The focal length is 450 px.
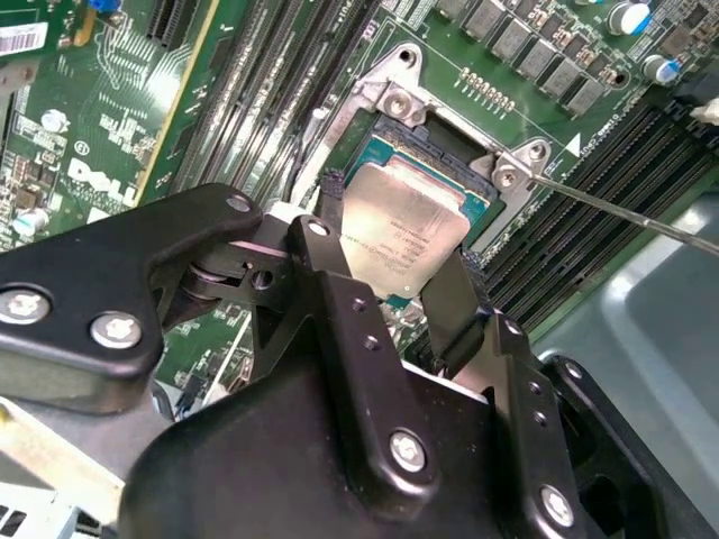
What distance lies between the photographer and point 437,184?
15.0 cm

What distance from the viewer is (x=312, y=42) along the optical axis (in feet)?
0.452

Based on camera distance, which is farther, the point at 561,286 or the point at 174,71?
the point at 561,286

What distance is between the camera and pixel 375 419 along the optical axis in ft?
0.209

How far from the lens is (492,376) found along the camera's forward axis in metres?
0.099

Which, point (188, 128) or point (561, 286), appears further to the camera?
point (561, 286)

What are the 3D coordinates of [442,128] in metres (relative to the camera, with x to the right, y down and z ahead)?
(0.029, -0.047, 0.151)

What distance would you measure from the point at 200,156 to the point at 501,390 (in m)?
0.125

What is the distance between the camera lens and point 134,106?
15.2 centimetres

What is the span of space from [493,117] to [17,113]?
0.542 feet

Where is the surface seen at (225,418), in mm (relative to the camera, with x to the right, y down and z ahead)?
(-18, 20, 60)

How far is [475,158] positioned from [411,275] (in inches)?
1.83

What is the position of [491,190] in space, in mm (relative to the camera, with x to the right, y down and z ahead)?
(48, -27, 159)

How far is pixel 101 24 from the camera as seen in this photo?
0.455 feet

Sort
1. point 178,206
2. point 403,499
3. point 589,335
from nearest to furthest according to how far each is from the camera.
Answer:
point 403,499 → point 178,206 → point 589,335

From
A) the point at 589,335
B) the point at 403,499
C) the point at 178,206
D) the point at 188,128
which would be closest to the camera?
the point at 403,499

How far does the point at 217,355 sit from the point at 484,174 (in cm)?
14.6

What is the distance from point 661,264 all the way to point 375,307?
0.141m

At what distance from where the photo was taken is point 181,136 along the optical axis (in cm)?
13.9

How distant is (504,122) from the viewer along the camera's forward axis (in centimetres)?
15.1

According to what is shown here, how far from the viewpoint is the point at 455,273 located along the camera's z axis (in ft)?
0.474

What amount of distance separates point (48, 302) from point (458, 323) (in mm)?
101

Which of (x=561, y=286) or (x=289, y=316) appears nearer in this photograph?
(x=289, y=316)
